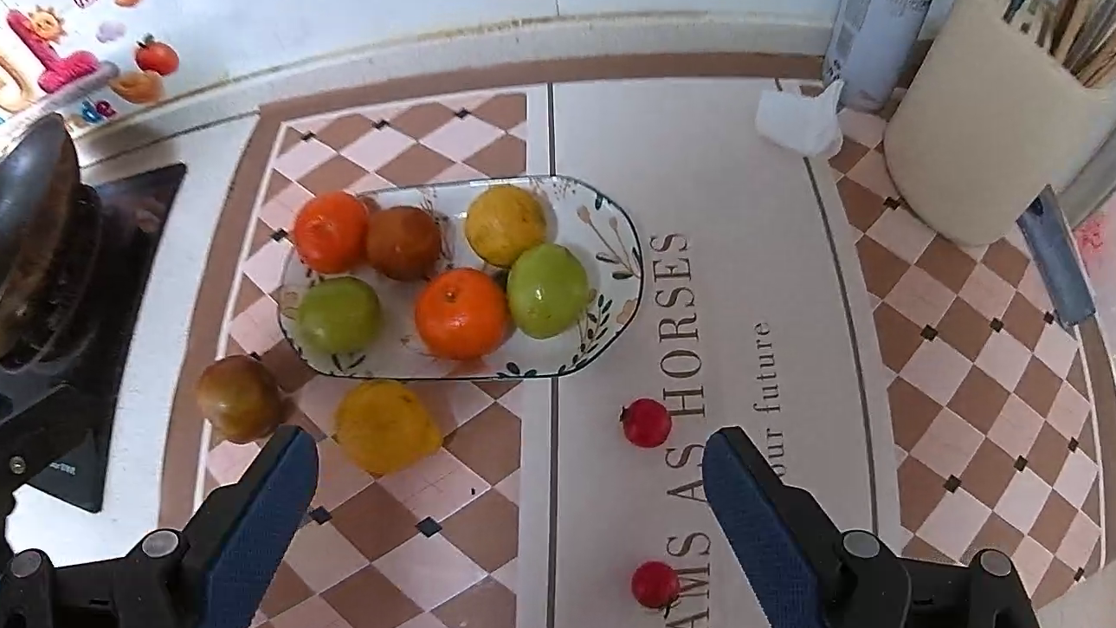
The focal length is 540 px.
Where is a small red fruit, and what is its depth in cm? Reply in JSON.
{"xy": [643, 418], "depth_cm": 32.1}
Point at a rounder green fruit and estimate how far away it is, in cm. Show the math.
Pixel: (547, 286)
Edge pixels: (530, 248), (563, 331)
Size in pixels = √((563 - 530)² + (331 - 248)²) = 89 px
True size ≈ 5.7 cm
Depth = focal length × true size / size in pixels = 540 × 5.7 / 89 = 34.6 cm
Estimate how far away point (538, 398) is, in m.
0.361
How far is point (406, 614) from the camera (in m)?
0.308
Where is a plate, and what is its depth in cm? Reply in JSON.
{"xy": [586, 219], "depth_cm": 39.8}
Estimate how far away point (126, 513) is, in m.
0.367
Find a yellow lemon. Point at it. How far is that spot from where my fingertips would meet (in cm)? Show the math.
Where the fingertips would meet: pixel (512, 433), depth ≈ 12.9 cm
Yellow lemon: pixel (383, 426), depth ≈ 31.4 cm
Ahead = object depth - fingertip depth = 31.4 - 12.9 = 18.5 cm
Right of the fingertips ≈ -7.7 cm
Down from the fingertips ≈ 4.9 cm
Straight-line distance = √(ahead² + right² + down²) = √(18.5² + (-7.7)² + 4.9²) = 20.6 cm
